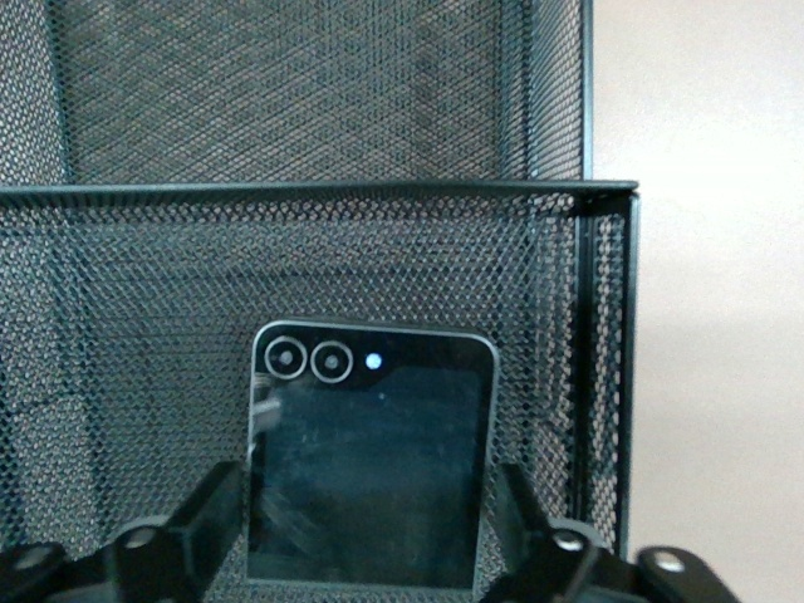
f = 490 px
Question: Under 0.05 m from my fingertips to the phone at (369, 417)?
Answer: yes

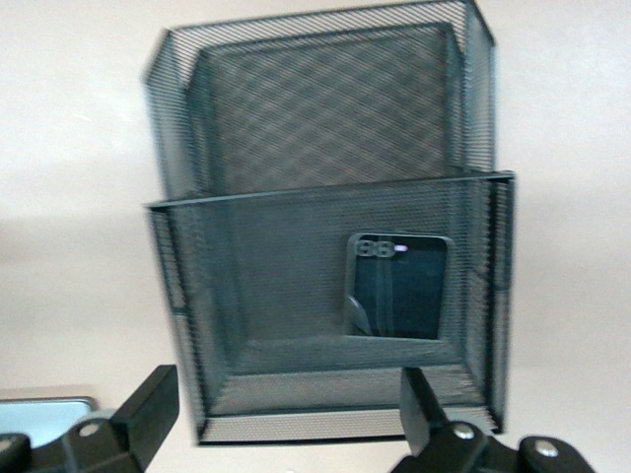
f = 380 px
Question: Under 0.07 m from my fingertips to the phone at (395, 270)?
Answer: no

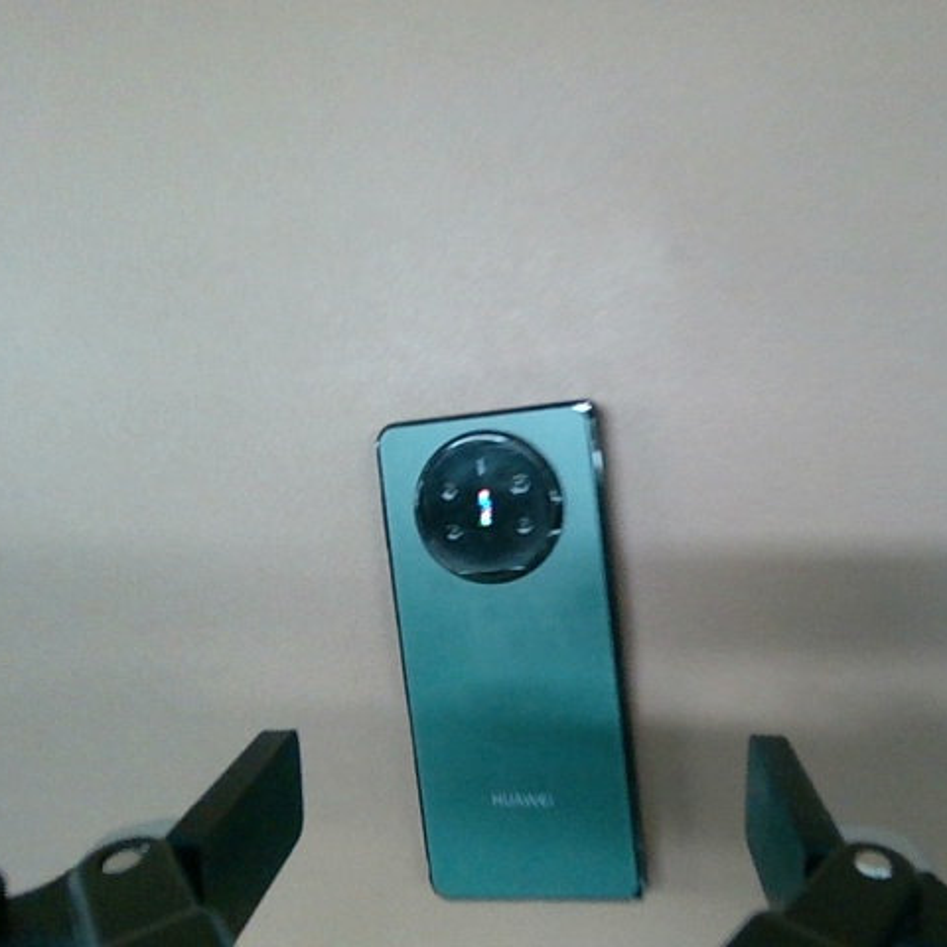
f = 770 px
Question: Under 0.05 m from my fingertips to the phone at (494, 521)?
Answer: no

